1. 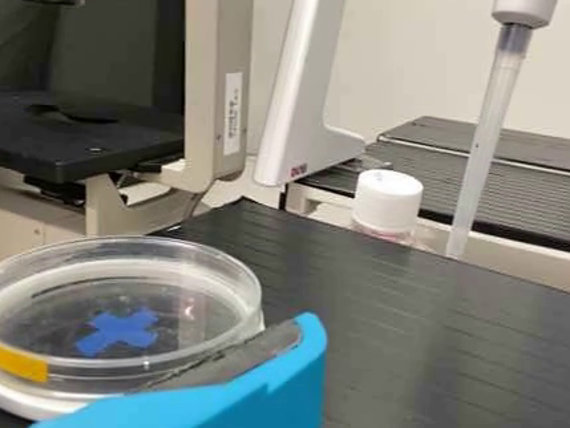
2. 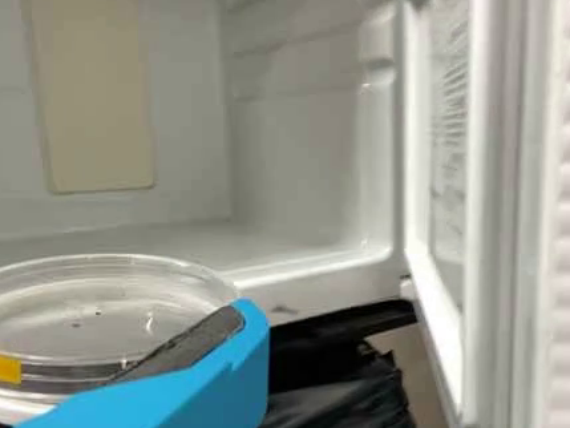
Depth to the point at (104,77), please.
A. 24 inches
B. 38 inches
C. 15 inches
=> A. 24 inches
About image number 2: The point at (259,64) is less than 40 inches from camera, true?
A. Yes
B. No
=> A. Yes
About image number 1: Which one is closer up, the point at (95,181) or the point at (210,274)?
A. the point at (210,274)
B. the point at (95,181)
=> A. the point at (210,274)
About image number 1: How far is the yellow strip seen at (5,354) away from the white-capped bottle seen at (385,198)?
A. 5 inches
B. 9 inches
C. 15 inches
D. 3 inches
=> B. 9 inches
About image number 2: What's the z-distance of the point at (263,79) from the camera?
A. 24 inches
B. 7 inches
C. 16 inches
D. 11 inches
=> A. 24 inches
